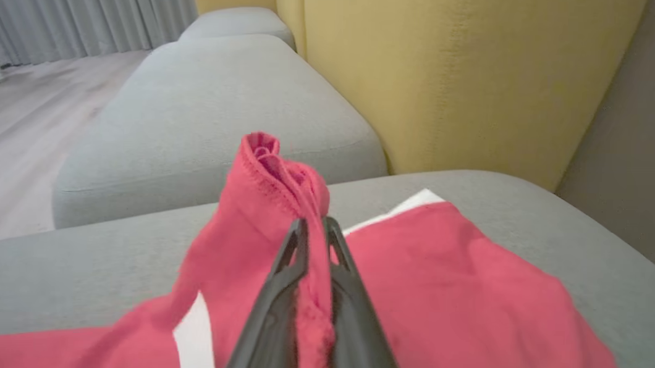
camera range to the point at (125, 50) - 300.1 centimetres
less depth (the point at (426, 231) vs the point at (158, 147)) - the point at (426, 231)
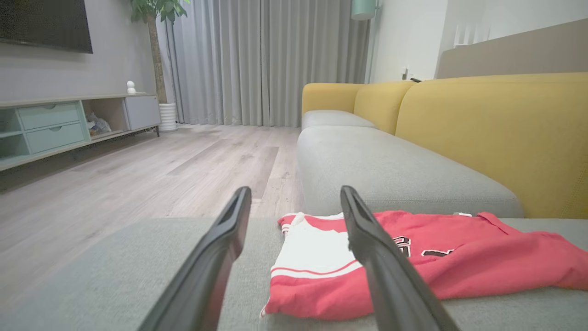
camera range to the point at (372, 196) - 57.1 centimetres
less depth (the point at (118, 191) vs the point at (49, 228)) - the point at (49, 228)
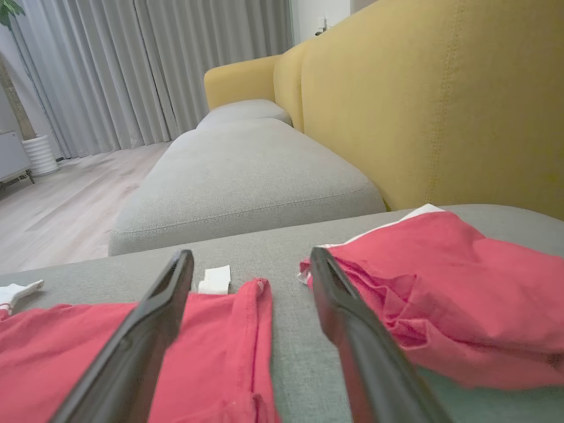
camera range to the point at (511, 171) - 49.0 centimetres
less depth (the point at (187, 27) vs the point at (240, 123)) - the point at (240, 123)
